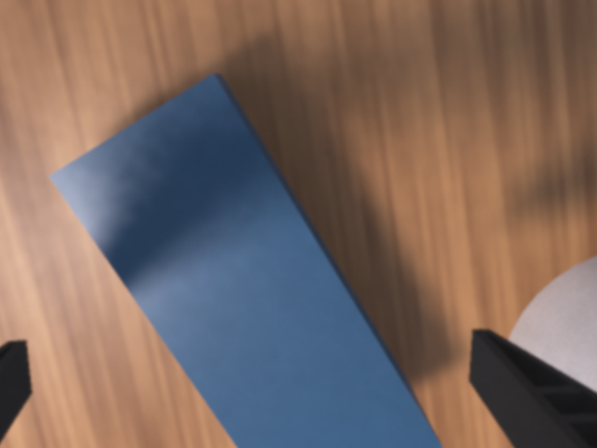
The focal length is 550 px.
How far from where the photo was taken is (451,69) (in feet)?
0.517

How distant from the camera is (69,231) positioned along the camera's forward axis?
6.32 inches

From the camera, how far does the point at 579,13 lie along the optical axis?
0.513ft

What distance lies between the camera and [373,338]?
0.142 meters

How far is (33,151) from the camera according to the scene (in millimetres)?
154

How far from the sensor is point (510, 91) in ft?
0.527

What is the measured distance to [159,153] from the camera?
126 millimetres

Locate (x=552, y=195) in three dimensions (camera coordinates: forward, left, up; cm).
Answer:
(17.0, -7.5, 0.9)

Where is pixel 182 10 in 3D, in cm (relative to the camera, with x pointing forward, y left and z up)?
(14.7, 3.2, 5.9)

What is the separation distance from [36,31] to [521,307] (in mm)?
165

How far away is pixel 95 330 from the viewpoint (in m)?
0.169

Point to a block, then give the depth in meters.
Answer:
(249, 301), 0.137 meters
